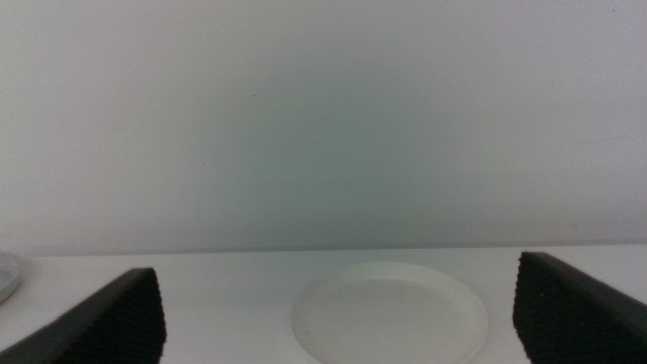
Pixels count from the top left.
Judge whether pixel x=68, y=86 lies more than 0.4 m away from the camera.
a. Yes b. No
a
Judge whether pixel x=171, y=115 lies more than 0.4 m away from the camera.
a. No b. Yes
b
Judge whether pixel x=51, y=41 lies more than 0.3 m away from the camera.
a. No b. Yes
b
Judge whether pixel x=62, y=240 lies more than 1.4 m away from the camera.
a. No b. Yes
a
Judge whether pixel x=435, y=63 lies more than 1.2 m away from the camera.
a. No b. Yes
a
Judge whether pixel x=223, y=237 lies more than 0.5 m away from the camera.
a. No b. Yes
b
